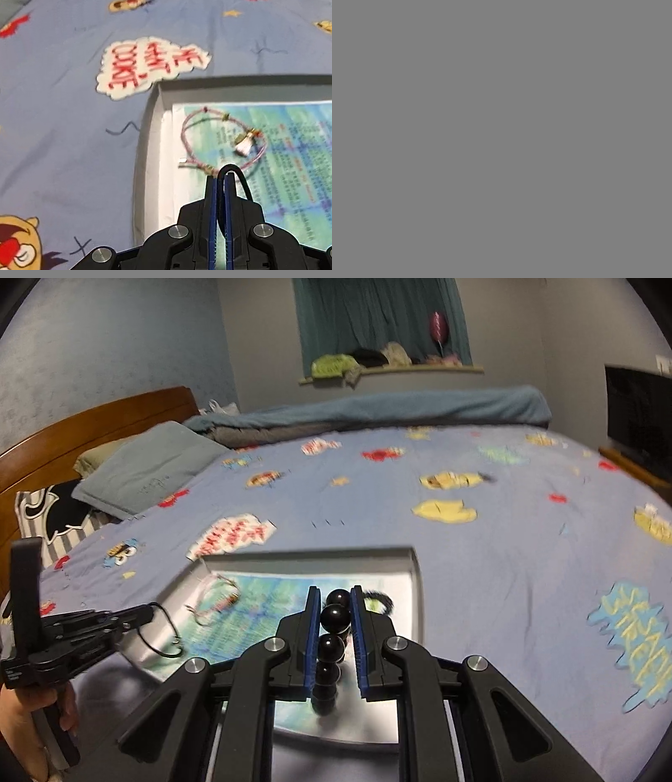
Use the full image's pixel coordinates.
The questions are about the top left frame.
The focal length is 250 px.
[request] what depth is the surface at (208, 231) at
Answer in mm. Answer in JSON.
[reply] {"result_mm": 78}
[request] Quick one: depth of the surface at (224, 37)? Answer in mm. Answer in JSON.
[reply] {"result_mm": 372}
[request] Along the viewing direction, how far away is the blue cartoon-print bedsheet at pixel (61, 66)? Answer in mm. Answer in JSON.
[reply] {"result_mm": 323}
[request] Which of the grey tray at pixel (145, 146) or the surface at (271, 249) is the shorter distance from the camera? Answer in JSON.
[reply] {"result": "surface at (271, 249)"}
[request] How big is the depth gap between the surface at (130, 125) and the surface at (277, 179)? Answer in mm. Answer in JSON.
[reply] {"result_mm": 54}
